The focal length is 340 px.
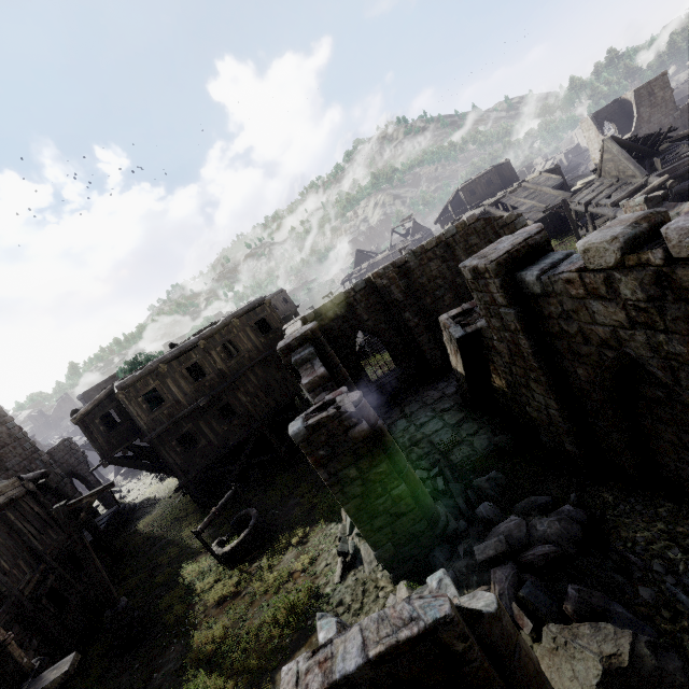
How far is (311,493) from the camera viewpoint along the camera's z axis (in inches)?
621

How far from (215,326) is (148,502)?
15.2 m

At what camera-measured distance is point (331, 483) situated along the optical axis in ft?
22.7

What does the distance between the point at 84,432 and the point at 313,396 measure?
14785 mm

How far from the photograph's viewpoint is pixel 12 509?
40.9 ft

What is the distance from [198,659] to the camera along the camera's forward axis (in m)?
8.38

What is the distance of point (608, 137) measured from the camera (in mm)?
25391

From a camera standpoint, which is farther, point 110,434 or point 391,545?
point 110,434

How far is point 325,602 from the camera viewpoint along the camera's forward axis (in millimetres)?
8383

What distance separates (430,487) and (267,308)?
14129 millimetres

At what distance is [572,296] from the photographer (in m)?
5.64

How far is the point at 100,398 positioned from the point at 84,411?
35.6 inches

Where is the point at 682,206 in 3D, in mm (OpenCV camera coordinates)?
(16747, -6864, 17094)

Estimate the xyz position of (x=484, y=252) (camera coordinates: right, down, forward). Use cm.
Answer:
(306, -200, 750)

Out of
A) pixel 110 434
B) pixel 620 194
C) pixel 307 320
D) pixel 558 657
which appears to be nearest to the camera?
pixel 558 657

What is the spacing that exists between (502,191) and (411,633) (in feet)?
168

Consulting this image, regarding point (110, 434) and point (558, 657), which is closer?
point (558, 657)

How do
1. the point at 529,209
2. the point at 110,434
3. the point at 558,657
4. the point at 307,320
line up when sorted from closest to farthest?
the point at 558,657, the point at 307,320, the point at 110,434, the point at 529,209

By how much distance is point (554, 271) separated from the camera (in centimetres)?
579

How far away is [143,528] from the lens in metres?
20.1

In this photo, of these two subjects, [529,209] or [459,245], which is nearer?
[459,245]

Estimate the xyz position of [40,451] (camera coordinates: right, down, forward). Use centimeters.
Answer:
(-2025, 713, 2294)

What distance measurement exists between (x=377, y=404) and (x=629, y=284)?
14.0 m
